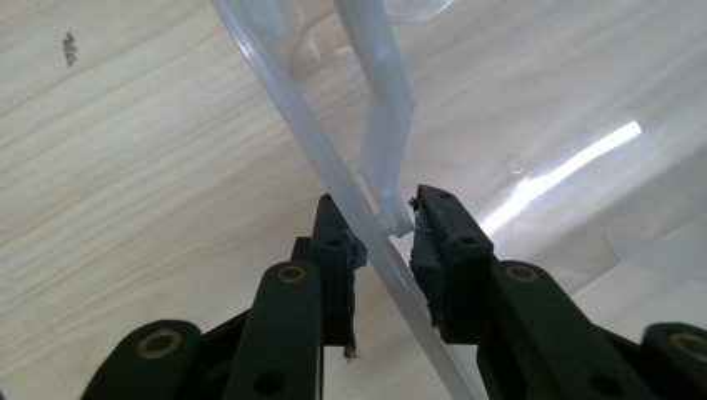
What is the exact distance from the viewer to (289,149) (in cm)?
17.2

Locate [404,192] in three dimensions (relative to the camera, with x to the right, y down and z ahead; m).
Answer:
(0.024, -0.004, 0.172)

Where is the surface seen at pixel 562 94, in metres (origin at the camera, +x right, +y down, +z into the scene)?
(0.101, -0.051, 0.174)

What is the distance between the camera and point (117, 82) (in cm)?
17.0

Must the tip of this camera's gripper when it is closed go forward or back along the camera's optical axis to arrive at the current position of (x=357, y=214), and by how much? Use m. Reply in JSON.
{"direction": "back", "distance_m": 0.024}

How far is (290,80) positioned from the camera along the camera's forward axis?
0.171 m

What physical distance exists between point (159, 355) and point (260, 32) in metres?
0.156

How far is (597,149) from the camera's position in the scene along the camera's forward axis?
0.175 meters

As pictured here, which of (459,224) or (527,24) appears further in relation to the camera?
(527,24)

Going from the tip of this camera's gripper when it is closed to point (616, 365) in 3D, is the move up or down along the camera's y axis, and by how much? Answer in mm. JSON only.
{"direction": "down", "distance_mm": 16}

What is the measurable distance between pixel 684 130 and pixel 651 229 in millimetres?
51

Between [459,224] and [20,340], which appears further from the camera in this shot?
[20,340]

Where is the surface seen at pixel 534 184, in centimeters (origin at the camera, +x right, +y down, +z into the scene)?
(8.7, -0.8, 17.4)

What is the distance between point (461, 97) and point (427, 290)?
119 millimetres

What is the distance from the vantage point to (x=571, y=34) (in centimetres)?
17.4

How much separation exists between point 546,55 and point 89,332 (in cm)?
25.5

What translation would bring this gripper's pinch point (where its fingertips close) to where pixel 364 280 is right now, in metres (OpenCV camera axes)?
(-0.005, 0.031, 0.059)

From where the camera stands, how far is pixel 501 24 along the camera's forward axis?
17.3cm

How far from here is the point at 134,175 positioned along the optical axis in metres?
0.170

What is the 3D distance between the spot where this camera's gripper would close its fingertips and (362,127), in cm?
7.2

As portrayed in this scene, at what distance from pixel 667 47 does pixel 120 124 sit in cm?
26.6

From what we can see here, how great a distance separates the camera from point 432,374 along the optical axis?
0.570 ft

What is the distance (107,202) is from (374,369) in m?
0.150

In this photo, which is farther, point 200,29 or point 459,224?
point 200,29

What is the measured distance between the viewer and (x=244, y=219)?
171mm
